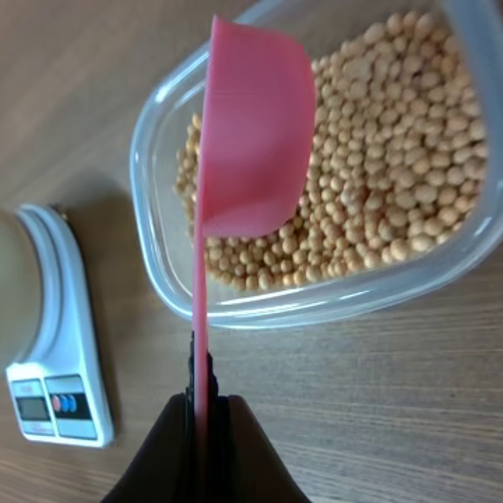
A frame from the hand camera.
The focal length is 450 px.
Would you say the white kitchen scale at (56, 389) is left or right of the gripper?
Left.
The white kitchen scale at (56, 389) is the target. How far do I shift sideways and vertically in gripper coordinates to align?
13.5 cm to the left / 20.4 cm down.
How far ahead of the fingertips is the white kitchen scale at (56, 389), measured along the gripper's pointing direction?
23.8 cm.
